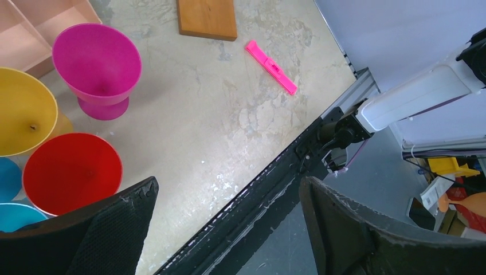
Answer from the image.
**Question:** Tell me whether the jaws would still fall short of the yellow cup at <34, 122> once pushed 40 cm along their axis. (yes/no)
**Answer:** no

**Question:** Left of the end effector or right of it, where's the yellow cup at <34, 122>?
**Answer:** left

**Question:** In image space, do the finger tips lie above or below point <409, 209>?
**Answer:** above

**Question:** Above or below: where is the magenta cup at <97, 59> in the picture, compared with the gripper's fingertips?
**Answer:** above

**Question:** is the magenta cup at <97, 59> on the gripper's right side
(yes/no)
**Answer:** no

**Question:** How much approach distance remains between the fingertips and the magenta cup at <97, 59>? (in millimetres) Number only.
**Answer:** 211

